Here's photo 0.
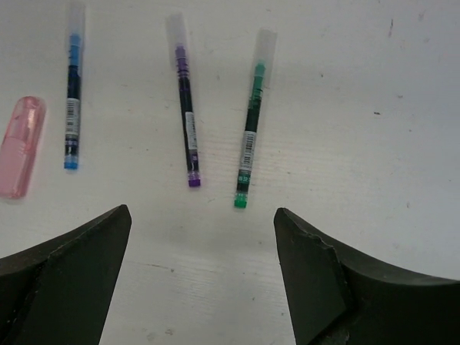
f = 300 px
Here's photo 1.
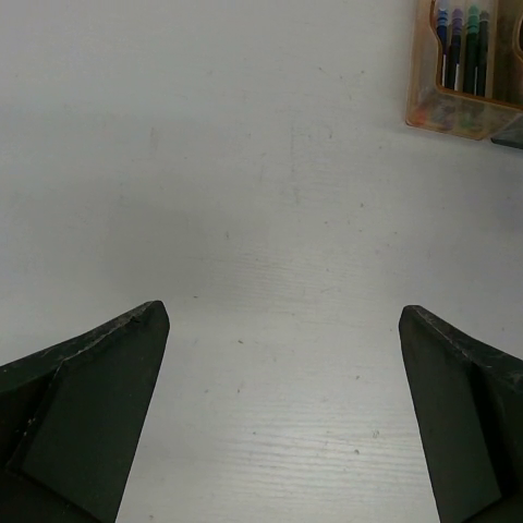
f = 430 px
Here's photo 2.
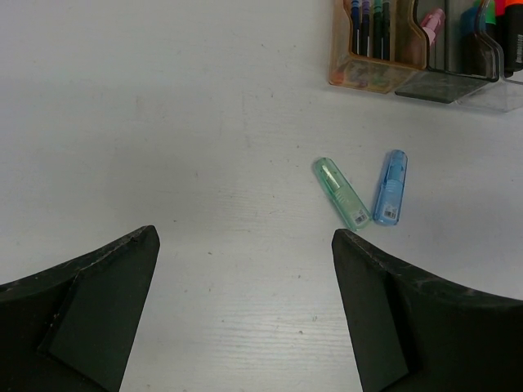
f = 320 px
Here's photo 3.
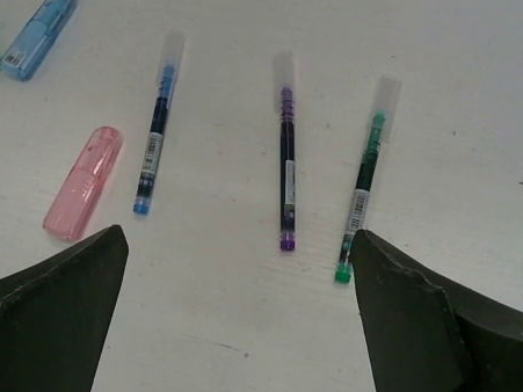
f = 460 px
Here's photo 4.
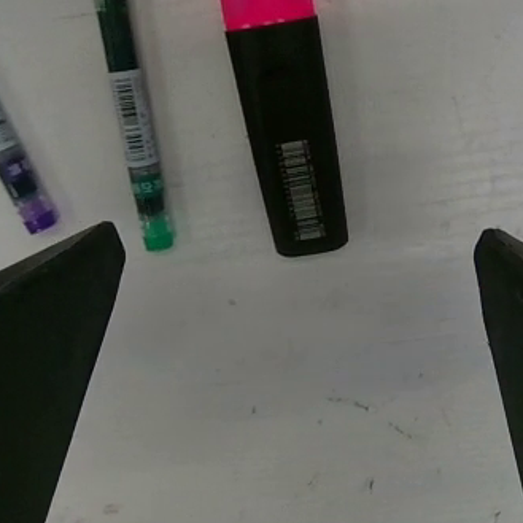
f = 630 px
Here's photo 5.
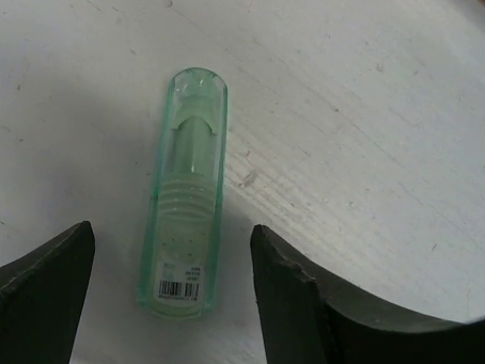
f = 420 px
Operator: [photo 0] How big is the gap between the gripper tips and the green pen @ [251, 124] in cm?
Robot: About 10.8 centimetres.
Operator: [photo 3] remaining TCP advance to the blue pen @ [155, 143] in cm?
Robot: About 14.5 centimetres.
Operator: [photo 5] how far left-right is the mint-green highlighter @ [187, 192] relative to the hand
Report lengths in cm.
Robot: Right: 0.6 centimetres.
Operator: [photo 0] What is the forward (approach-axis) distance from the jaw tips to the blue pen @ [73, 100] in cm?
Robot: About 12.4 centimetres.
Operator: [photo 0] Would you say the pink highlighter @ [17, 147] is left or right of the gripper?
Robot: Left.
